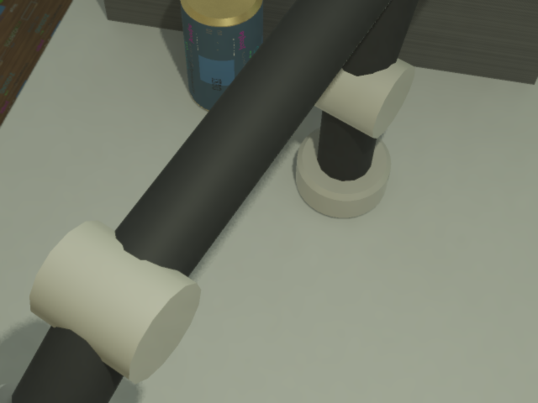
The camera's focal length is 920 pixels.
- I need to know which of the surface at <235, 60> and the surface at <338, 64> is farther from the camera.
- the surface at <235, 60>
- Is the surface at <519, 7> nearer to the camera than the surface at <92, 269>, or the other way round?
- the surface at <92, 269>
- The can seen at <218, 44> is how far from the camera?
- 728 mm
- How much distance separates the camera from the surface at <310, 120>?
- 810 mm
- The surface at <310, 120> and the can seen at <218, 44>: distance?
- 124 mm
- Range to the surface at <329, 152>?
- 713 mm
- What's the camera's distance to the surface at <522, 23>?
- 772 mm
- Estimate the real-world distance between the surface at <235, 60> and the surface at <338, 64>.
- 239 mm
